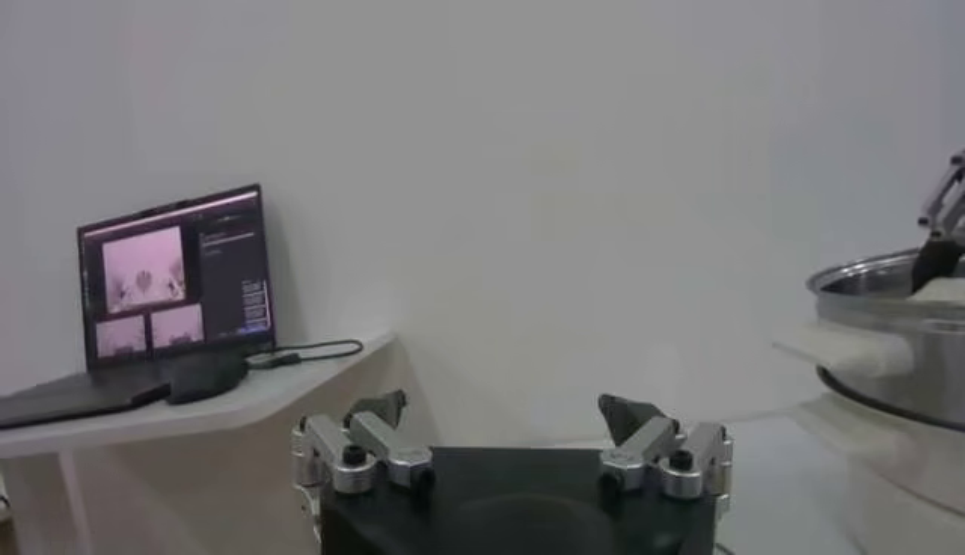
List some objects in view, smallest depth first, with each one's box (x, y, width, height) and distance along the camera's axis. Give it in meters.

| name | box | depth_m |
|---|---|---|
| white steamer pot | [775, 250, 190, 305] | 0.299 |
| black computer mouse | [167, 354, 82, 50] | 0.509 |
| black cable | [247, 339, 118, 30] | 0.627 |
| black laptop | [0, 184, 276, 244] | 0.795 |

